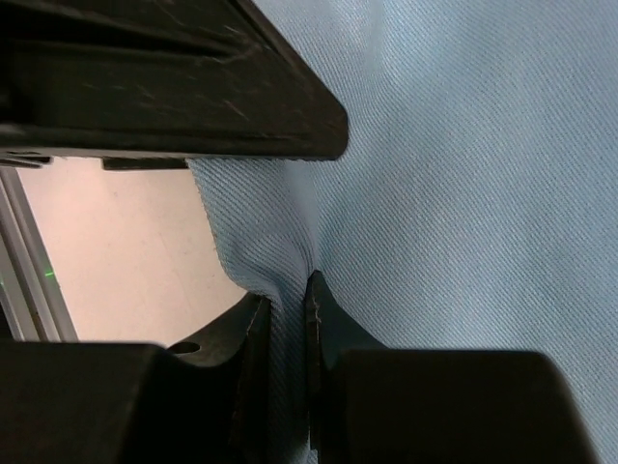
### I want to know how far the spot at pixel (225, 110) is from the camera. [centimeters]
8.5 cm

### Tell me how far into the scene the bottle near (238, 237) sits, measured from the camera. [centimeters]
no bottle in view

### Do you have the fabric in sight? Yes or no?
yes

### I need the actual distance from the spot at pixel (572, 194) to the spot at pixel (56, 133), not the on-screen one. [centimeters]
16.6 cm

